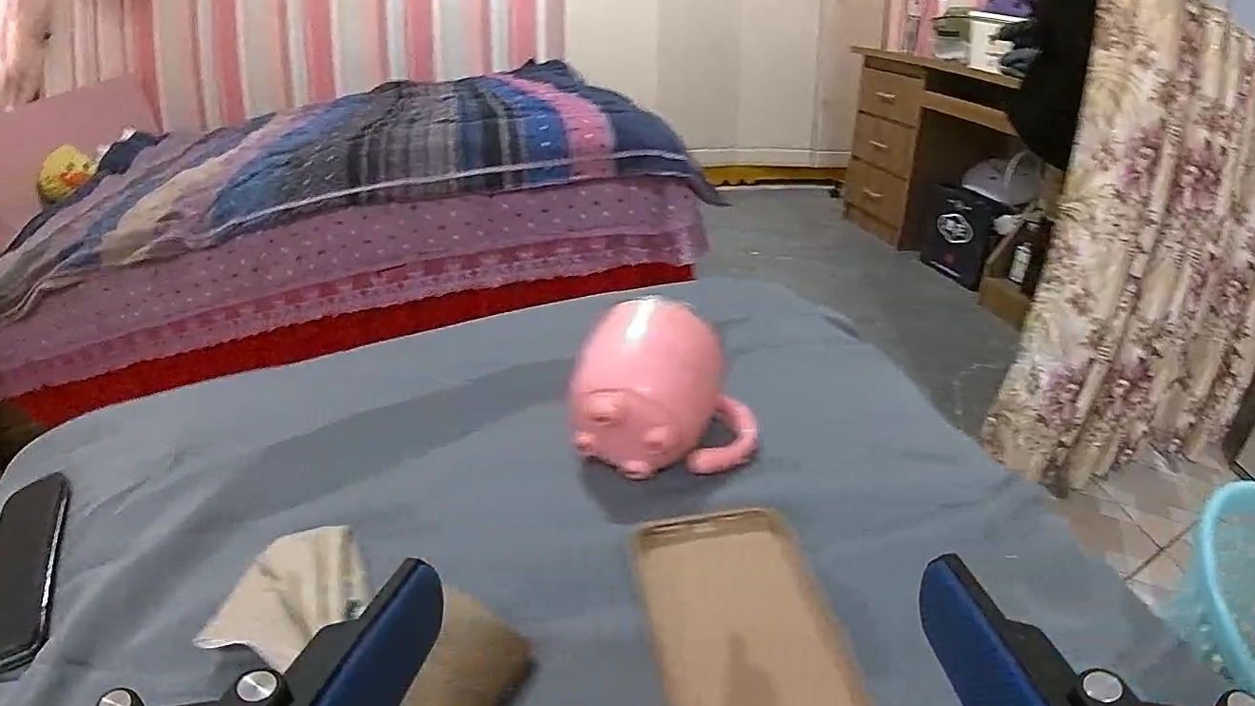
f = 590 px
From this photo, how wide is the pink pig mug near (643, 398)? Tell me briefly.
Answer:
About 8.1 cm.
